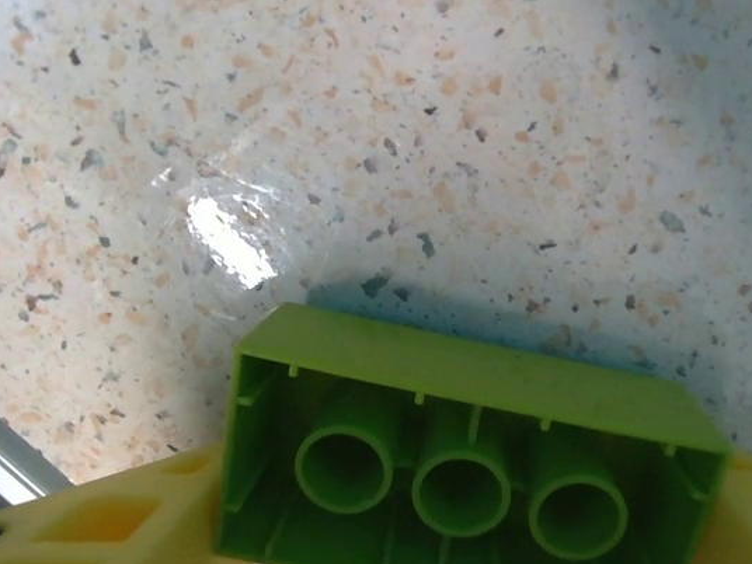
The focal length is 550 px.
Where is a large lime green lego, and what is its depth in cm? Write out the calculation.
Location: (403, 459)
Edges: (229, 423), (705, 521)
Size in the image = √((705 - 229)² + (521 - 423)²) = 486 px
Physical size ≈ 6.4 cm
Depth = focal length · physical size / size in the image = 550 · 6.4 / 486 = 7.2 cm
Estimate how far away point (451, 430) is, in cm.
7.7
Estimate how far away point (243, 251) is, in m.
0.088
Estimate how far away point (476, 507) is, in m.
0.078
